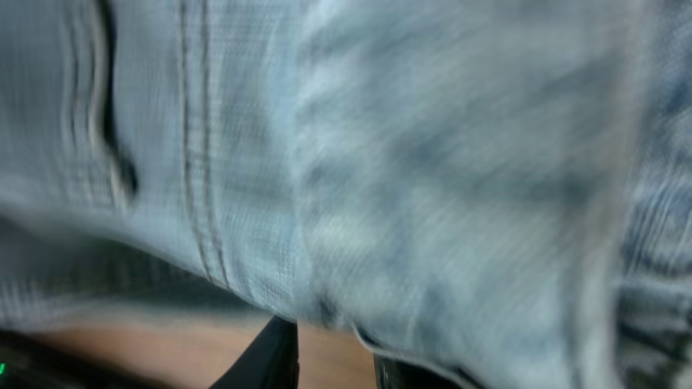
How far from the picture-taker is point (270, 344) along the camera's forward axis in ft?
0.23

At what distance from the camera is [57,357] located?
0.31 m

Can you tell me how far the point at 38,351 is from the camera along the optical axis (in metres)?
0.31

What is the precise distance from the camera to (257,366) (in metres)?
0.06
